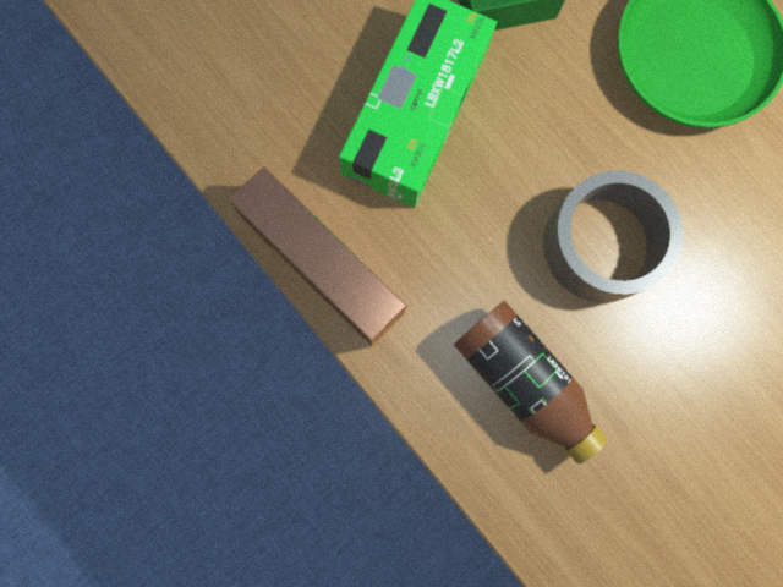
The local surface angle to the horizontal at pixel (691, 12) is 0 deg.
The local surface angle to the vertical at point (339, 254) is 90 deg.
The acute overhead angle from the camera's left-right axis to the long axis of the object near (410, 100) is 66 deg.
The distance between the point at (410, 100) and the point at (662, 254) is 226 mm.
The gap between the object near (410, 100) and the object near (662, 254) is 104 mm.
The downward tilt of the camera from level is 81 deg.
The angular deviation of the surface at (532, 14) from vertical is 0 deg.
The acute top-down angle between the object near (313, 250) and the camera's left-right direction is 45 deg.
